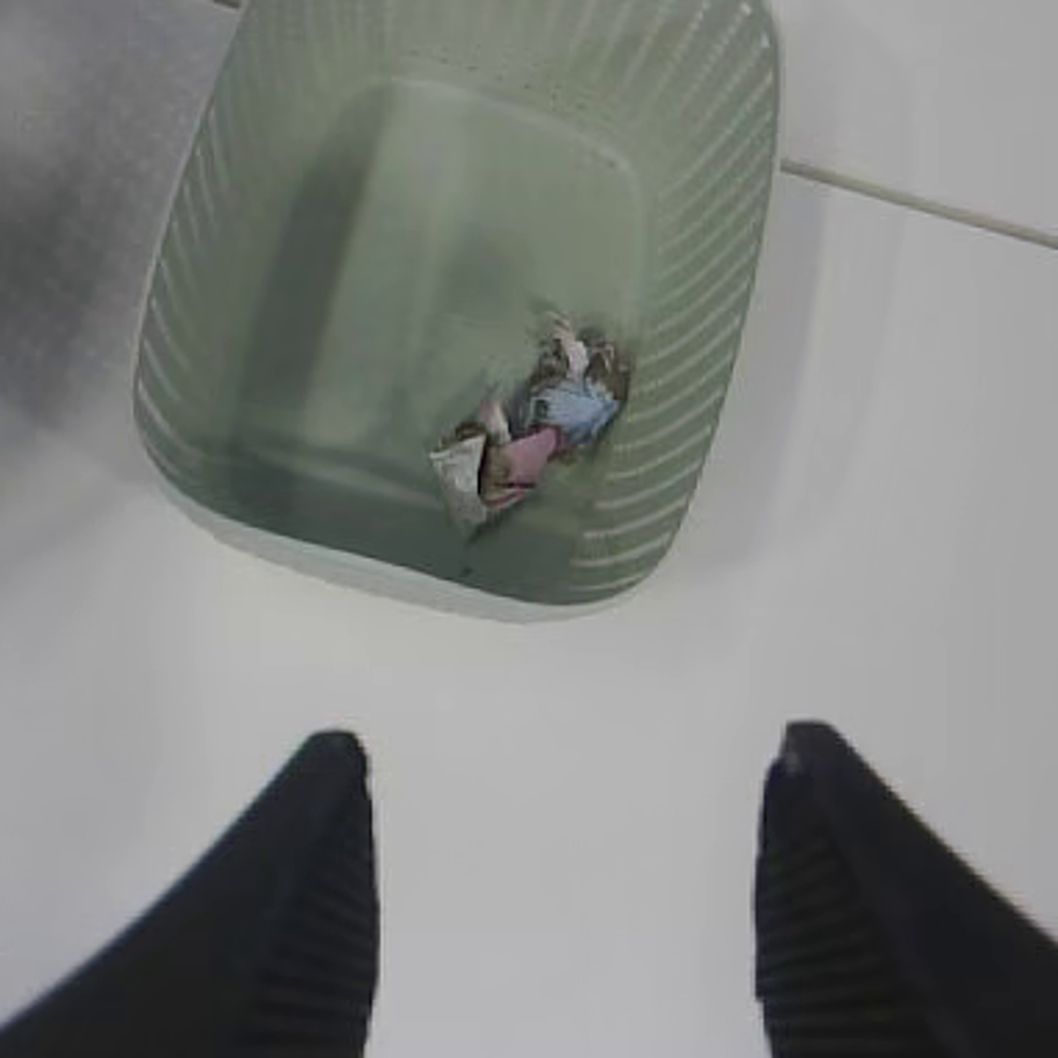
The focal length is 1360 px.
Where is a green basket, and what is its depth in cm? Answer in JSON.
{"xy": [276, 204], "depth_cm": 44.7}
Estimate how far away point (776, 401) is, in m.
0.474
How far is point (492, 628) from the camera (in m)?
0.433
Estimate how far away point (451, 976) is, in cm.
40.5
